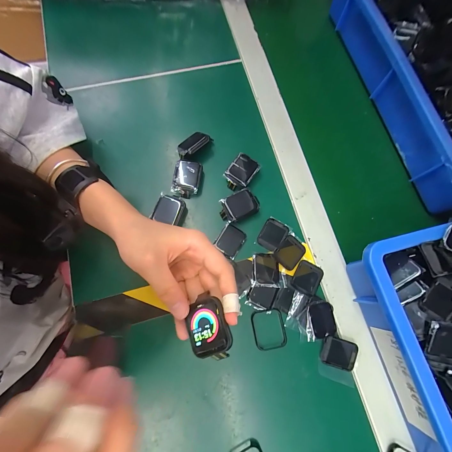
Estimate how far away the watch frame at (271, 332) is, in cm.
27.8
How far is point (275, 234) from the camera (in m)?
0.305
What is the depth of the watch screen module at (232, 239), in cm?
30.4
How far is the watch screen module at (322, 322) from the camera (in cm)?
28.0
